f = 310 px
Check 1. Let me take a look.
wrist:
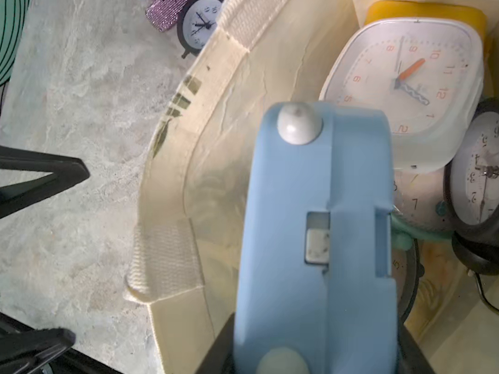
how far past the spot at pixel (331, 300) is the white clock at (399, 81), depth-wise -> Around 0.108 metres.
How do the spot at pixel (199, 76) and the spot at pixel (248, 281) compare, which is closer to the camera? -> The spot at pixel (248, 281).
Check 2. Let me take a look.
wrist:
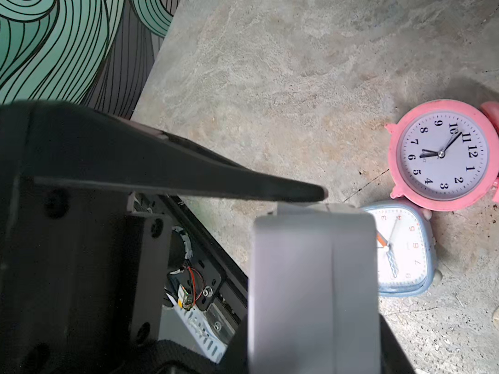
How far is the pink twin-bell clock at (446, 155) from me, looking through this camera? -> Around 0.285 metres.
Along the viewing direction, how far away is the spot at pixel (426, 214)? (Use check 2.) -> Around 0.297 metres.
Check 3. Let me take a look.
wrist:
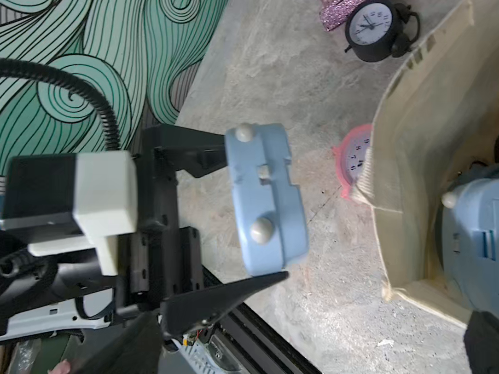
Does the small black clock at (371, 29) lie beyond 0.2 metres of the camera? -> Yes.
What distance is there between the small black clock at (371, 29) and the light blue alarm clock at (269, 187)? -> Around 0.393 metres.
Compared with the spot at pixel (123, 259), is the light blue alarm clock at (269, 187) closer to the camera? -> Yes.
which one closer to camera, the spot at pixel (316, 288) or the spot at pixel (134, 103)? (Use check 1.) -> The spot at pixel (316, 288).
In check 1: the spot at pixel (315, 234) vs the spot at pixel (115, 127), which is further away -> The spot at pixel (115, 127).
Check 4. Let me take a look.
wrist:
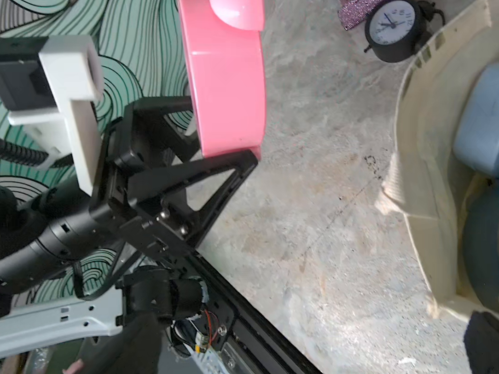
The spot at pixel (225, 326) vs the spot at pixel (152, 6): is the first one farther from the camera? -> No.
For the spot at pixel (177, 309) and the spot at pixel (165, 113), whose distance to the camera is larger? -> The spot at pixel (177, 309).
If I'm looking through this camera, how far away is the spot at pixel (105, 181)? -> Around 0.234 metres.
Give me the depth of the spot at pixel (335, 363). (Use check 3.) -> Around 0.436 metres.
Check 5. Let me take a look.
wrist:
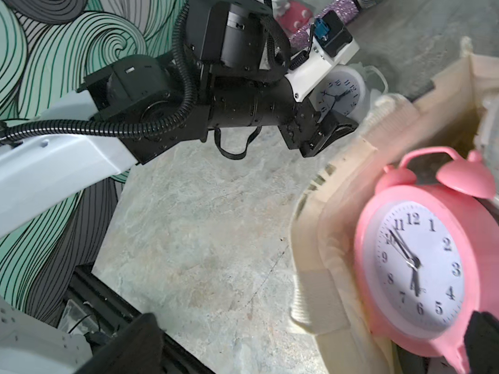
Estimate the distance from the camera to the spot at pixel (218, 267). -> Around 0.570 metres.
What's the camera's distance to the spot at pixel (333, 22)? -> Around 0.320 metres.
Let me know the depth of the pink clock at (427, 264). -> Around 0.197 metres.
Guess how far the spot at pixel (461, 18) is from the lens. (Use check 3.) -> Around 0.184 metres.
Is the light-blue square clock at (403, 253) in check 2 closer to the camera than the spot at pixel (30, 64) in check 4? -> No.
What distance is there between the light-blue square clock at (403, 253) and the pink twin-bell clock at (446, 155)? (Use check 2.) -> Around 0.107 metres.
